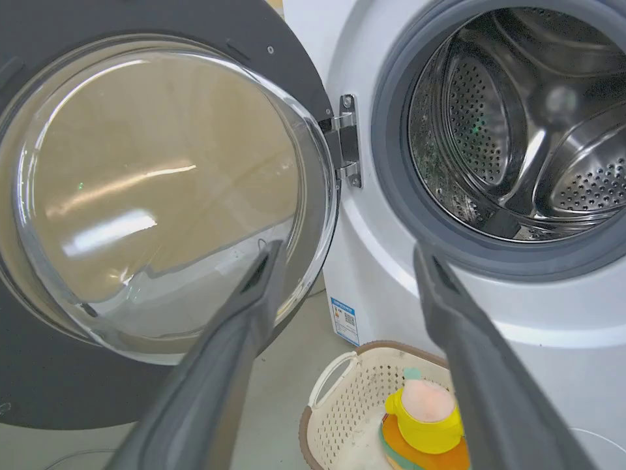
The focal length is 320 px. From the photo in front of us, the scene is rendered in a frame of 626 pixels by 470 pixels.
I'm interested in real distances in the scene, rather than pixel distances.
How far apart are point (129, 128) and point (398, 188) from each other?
340mm

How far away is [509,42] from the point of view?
0.58 meters

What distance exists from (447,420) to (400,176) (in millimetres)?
357

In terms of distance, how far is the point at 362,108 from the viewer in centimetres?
44.8

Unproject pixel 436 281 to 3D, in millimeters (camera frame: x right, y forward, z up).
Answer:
(35, 87, -13)

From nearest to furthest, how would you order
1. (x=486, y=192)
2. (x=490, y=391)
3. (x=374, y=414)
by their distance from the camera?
(x=490, y=391), (x=374, y=414), (x=486, y=192)

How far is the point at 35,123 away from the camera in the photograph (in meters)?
0.31

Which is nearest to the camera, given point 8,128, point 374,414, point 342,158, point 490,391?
point 490,391

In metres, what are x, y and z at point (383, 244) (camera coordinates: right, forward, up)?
(0.119, 0.527, -0.016)

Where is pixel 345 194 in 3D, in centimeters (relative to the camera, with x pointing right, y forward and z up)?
(5.5, 52.8, 6.7)

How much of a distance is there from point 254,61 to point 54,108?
0.20 meters

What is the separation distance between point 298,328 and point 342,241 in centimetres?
36.1

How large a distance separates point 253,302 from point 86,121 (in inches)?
13.42

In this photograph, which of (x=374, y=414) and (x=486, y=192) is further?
(x=486, y=192)

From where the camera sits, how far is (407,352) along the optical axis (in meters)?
0.53

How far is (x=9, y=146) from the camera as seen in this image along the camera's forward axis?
1.020ft

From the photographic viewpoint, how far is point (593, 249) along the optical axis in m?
0.30

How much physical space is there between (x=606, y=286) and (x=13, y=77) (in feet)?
2.01

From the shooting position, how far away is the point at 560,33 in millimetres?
500

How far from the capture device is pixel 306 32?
44.2 cm

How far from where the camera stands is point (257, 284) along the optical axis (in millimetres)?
92

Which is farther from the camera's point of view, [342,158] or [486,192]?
[486,192]

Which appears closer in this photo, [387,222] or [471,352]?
[471,352]
